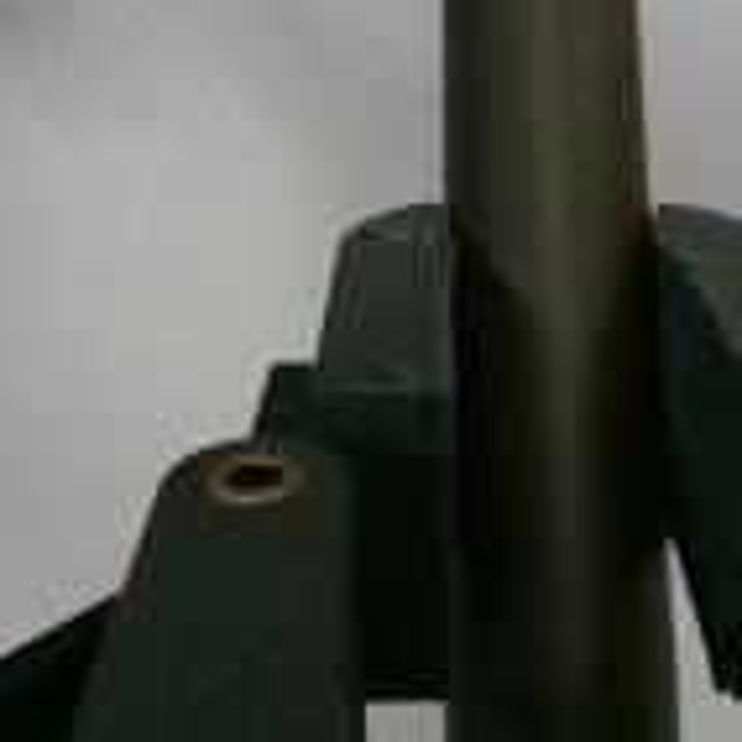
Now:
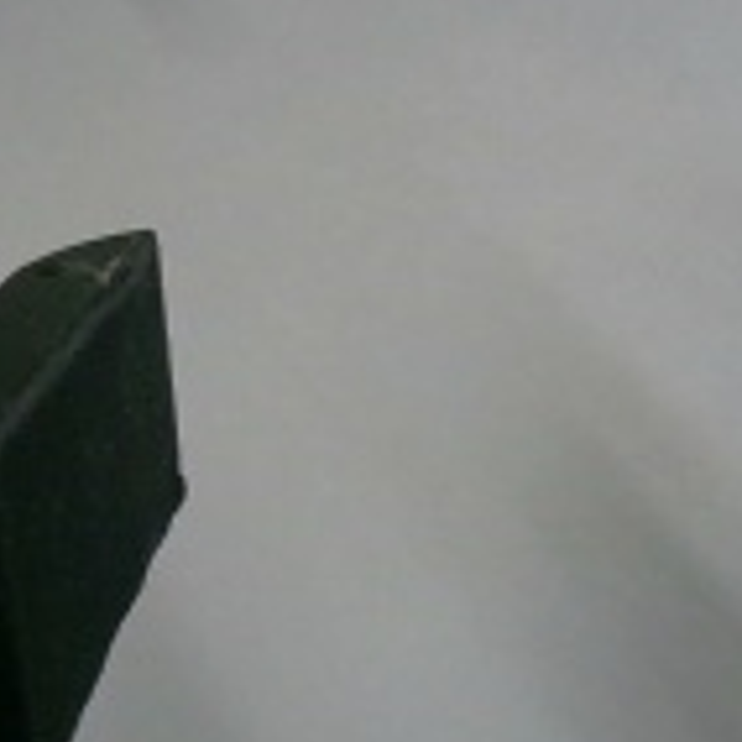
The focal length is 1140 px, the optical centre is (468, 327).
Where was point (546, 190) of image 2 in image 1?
hidden
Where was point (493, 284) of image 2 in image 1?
hidden
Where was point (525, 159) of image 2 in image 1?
hidden
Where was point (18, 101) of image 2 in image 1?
[130, 341]
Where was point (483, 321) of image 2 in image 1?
hidden
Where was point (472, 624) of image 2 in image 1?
out of view
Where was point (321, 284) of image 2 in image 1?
hidden
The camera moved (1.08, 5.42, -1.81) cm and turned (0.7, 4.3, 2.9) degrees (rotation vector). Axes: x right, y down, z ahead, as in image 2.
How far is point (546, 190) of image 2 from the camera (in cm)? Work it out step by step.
Match in image 1: hidden, so can't triangulate
Depth ≈ 19.3 cm
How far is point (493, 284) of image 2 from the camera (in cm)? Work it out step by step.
Match in image 1: hidden, so can't triangulate
Depth ≈ 18.5 cm
